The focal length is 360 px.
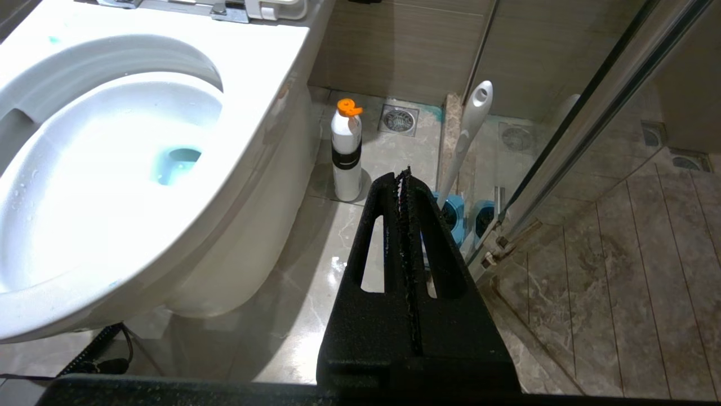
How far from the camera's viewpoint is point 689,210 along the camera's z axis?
857 millimetres

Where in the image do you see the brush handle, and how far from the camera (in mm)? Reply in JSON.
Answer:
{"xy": [470, 129], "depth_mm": 442}

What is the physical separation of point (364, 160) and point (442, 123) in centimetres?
24.0

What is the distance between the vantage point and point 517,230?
0.402 metres

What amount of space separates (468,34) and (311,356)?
752 mm

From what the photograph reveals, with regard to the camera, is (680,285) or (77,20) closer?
(77,20)

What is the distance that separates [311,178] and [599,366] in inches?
27.34

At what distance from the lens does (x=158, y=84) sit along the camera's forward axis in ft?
1.809

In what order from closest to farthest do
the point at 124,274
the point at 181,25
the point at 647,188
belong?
1. the point at 124,274
2. the point at 181,25
3. the point at 647,188

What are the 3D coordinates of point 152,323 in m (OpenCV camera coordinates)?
(-0.402, 0.225, 0.695)

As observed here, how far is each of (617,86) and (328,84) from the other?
33.73 inches

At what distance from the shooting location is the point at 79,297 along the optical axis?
1.018ft

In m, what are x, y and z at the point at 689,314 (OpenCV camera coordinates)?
(0.661, 0.218, 0.726)

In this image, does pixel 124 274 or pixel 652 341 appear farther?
pixel 652 341

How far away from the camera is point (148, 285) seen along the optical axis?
0.356 meters

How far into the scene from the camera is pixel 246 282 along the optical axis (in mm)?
676

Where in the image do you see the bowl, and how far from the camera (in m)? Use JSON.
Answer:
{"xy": [265, 51], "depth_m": 0.488}

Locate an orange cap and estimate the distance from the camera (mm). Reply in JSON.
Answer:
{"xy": [346, 107], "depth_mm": 614}

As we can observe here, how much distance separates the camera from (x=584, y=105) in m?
0.278

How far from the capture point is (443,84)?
93.3 cm
